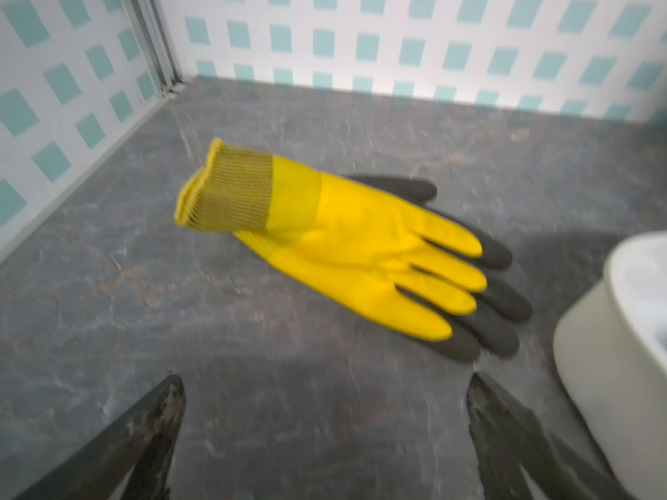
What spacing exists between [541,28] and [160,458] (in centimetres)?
49.7

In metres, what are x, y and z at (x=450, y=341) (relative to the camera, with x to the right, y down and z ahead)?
(0.065, 0.047, 0.160)

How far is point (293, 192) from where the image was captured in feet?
0.635

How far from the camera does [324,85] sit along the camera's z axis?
0.402 metres

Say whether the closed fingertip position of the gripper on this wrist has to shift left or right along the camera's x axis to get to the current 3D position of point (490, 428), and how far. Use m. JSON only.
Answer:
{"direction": "right", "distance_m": 0.050}

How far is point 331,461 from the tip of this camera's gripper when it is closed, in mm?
61

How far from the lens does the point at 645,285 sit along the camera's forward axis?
0.149 meters

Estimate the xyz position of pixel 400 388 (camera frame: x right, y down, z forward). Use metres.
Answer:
(0.037, 0.072, 0.158)

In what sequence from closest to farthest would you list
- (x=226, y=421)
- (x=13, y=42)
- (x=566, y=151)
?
(x=226, y=421)
(x=13, y=42)
(x=566, y=151)

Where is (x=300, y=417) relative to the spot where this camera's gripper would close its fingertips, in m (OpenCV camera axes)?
(-0.014, 0.033, 0.050)

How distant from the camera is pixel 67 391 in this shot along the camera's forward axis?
14.6cm

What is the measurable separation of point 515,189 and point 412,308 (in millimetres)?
189

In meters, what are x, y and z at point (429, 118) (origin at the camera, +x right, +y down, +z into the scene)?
(0.123, -0.159, 0.364)

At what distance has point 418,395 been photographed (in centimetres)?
15.7

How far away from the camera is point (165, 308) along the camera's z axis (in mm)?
178

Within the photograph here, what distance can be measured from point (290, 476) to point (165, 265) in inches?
5.91

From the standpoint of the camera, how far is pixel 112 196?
24.4cm

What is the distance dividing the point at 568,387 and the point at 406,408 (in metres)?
0.088

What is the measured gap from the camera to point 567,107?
0.389 m

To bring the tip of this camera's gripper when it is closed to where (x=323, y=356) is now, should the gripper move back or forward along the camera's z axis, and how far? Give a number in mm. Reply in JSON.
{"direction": "forward", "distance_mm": 70}

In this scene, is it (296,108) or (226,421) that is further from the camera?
(296,108)

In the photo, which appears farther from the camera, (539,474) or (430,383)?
(430,383)

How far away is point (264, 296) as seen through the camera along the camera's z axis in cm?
18.8

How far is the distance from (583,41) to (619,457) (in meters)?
0.421

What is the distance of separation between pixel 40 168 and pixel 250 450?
335 millimetres

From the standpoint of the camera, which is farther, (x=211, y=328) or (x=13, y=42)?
(x=13, y=42)

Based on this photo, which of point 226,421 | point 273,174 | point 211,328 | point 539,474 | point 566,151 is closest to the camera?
point 539,474
